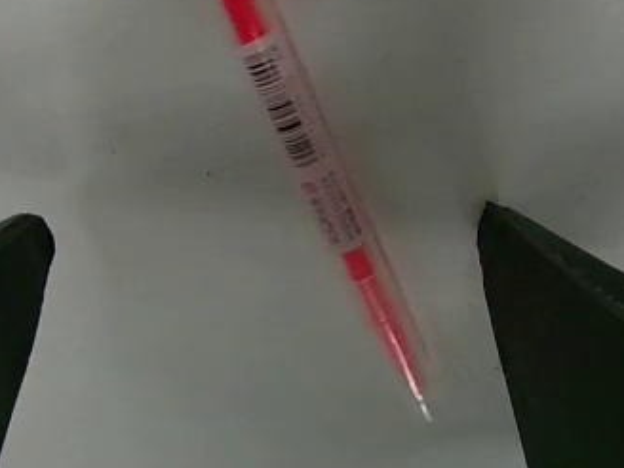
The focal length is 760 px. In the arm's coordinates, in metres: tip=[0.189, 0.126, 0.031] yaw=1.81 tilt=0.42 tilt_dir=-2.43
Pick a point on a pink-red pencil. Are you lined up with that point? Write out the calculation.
Pink-red pencil: at (278, 77)
Spot straight below the gripper: (273, 197)
Offset right in the image ≈ 0.002 m
Offset up in the image ≈ 0.028 m
Image right, in the arm's axes = (cos(yaw), sin(yaw)) = (cos(1.81), sin(1.81)) = (-0.237, 0.972)
Image up, in the arm's axes = (-sin(yaw), cos(yaw)) = (-0.972, -0.237)
Move = offset right × image right + offset up × image up = 0.002 × (-0.237, 0.972) + 0.028 × (-0.972, -0.237) = (-0.028, -0.005) m
Target = tip + move = (0.189, 0.126) + (-0.028, -0.005) = (0.161, 0.121) m
Length of the move = √((-0.028)² + (-0.005)²) = 0.028 m
Lined up (within 0.02 m)? 0.028 ≥ 0.02, so no
